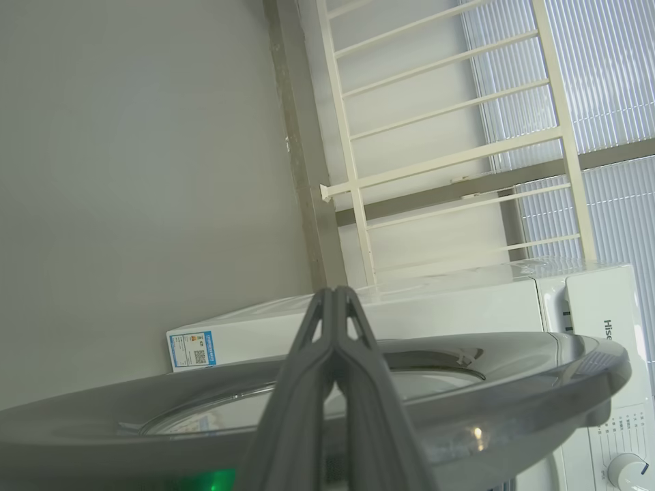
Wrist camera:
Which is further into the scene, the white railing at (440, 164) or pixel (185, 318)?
the white railing at (440, 164)
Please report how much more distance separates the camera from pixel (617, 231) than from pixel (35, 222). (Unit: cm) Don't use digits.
fifty centimetres
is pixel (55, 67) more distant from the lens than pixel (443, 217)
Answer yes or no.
no
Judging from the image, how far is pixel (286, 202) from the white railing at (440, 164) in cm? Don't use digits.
fifty-eight centimetres
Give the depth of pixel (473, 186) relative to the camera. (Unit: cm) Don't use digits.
one hundred eighteen centimetres
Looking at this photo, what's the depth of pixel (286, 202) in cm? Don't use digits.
one hundred twenty-five centimetres
